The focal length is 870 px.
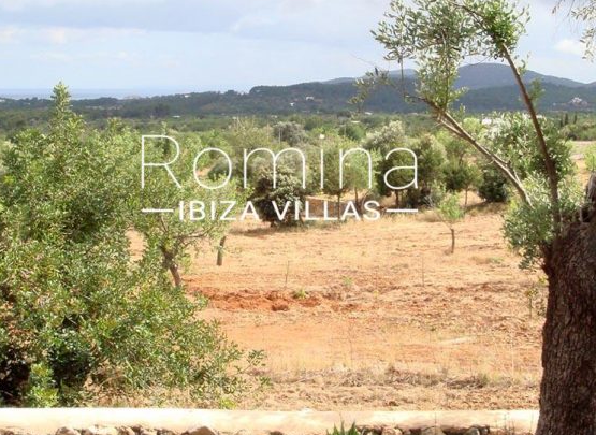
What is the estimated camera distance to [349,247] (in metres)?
27.3

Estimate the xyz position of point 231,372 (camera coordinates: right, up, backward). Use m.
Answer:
(-0.94, -2.18, -12.38)

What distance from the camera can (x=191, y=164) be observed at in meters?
17.4

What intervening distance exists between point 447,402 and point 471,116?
3821mm

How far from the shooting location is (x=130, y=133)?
17050mm

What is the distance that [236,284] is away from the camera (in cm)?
2192

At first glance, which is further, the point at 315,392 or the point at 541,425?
the point at 315,392

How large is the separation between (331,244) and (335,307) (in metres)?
8.96

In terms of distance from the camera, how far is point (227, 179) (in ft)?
64.2

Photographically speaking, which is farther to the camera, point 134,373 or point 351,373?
point 351,373

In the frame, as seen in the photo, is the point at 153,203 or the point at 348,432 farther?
the point at 153,203

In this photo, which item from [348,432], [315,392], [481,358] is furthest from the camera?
[481,358]

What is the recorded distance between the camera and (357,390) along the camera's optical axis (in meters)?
9.95

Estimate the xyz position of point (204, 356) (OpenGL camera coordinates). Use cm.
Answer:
(-97, -143, -903)

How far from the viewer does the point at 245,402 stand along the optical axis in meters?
9.13

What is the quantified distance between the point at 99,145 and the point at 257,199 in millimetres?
22430

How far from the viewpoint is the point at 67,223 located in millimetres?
8888

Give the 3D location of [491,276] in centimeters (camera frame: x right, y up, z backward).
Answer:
(472, -144, -2142)

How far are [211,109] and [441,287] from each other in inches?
2198

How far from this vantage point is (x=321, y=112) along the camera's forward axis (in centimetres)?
7005

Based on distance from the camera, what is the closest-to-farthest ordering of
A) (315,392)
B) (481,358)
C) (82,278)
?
(82,278)
(315,392)
(481,358)

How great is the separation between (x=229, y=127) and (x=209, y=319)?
1161 inches

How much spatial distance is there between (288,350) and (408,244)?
43.1 feet
